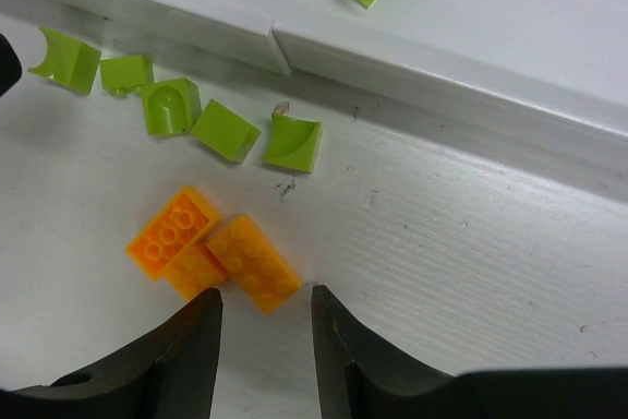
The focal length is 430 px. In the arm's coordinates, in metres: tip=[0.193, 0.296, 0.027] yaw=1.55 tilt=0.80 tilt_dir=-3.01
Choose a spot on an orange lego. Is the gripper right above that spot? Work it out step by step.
Orange lego: at (241, 248)
Where the gripper would land: (266, 296)
Gap right in the picture ~ -0.007 m
Gap up in the picture ~ 0.018 m
Picture right, in the arm's axes = (cos(yaw), sin(yaw)) = (cos(1.55), sin(1.55)) = (0.021, 1.000)
Picture up, in the arm's axes = (-sin(yaw), cos(yaw)) = (-1.000, 0.021)
Move = gap right * picture right + gap up * picture up = -0.007 * (0.021, 1.000) + 0.018 * (-1.000, 0.021) = (-0.018, -0.007) m
Goal = tip + move = (0.193, 0.296) + (-0.018, -0.007) = (0.175, 0.289) m
Length of the move = sqrt((-0.018)**2 + (-0.007)**2) = 0.019 m
Lined up (within 0.02 m)? 0.019 < 0.02, so yes
